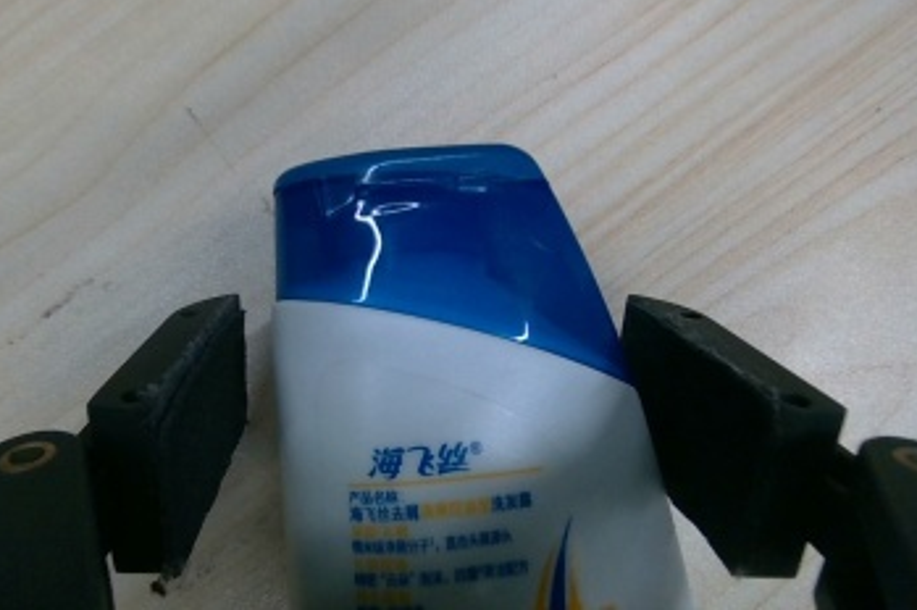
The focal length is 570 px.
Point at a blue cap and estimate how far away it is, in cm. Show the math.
Position in the image: (442, 248)
Edge pixels: (276, 195), (589, 268)
Size in the image = sqrt((589 - 276)**2 + (268 - 195)**2) = 321 px
Real size ~ 4.5 cm
Depth = focal length * real size / size in the image = 570 * 4.5 / 321 = 8.0 cm
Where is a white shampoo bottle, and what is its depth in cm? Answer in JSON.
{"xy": [455, 440], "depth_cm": 7.6}
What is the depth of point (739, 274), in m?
0.109
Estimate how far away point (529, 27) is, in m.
0.116
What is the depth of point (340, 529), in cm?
6.7
